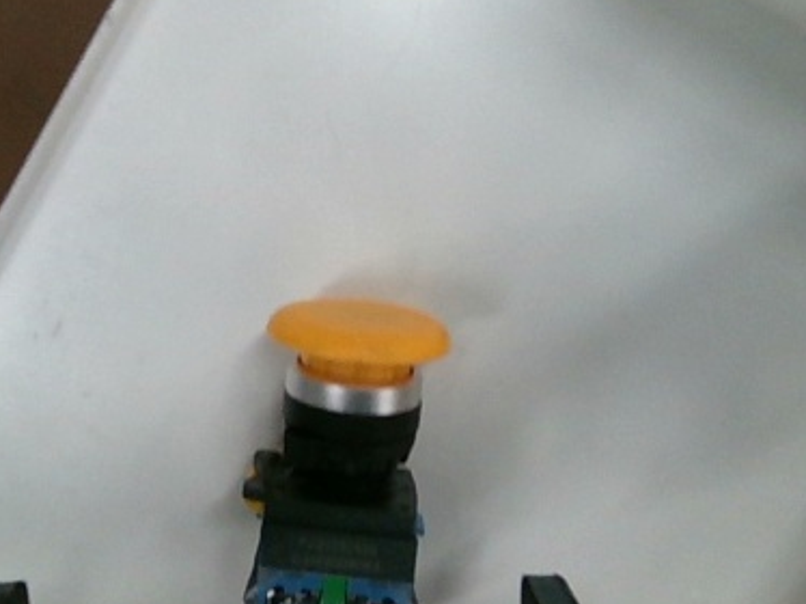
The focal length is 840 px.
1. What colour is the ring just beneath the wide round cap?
The ring is silver.
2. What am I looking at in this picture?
It shows an industrial-style push button with an orange mushroom cap lying on a white surface.
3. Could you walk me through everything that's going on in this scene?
A push button with a wide orange mushroom-shaped cap, a silver collar and a black body lies on a plain white surface, with blue and green parts at its lower end. Dark tips, probably of a gripper, poke in at the bottom edge. A strip of brown shows beyond the edge of the white surface in the upper left corner.
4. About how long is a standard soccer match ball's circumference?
A standard size 5 soccer ball is about 68 to 70 centimetres around.
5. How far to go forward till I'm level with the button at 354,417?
1.4 centimetres
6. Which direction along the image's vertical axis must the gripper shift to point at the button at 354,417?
up
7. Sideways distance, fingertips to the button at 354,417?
right 1.5 centimetres
